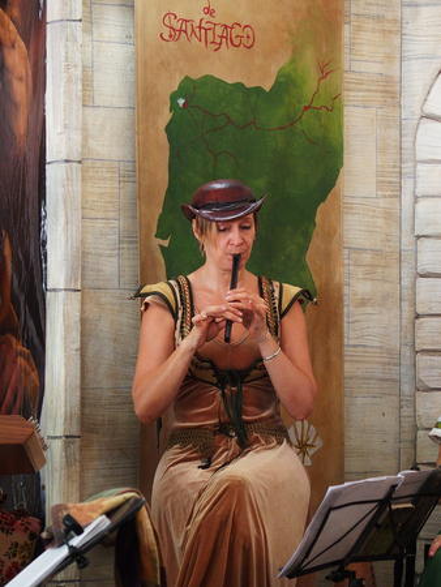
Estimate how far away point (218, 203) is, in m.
5.45
